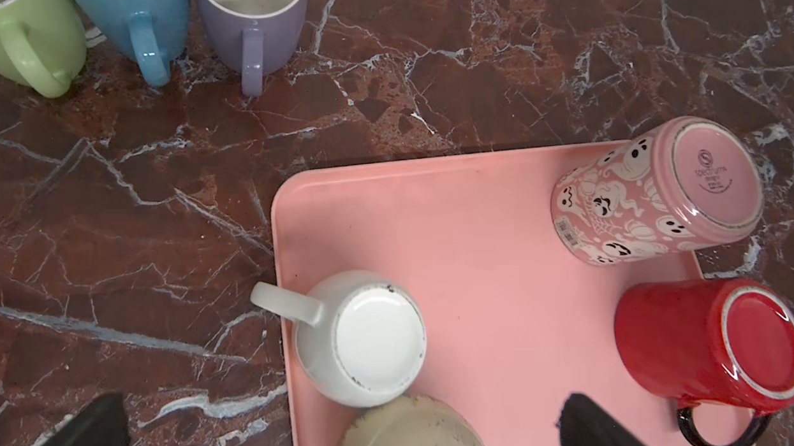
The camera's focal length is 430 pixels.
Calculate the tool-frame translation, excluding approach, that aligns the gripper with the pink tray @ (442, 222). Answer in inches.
3.2 to the right / 4.4 down

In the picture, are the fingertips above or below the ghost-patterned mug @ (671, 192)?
below

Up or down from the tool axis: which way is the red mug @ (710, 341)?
down

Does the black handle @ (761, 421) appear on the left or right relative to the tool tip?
right

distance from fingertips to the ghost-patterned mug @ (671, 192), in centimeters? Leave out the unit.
28.7

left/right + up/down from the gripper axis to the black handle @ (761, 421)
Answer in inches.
11.4 to the right / 7.5 down

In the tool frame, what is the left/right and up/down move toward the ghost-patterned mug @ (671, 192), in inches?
8.4 to the right / 1.9 down

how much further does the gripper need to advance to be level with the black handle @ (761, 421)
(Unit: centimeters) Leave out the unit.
13.2

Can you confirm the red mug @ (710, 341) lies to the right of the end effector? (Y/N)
Y

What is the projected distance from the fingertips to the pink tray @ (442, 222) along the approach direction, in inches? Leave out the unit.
9.9

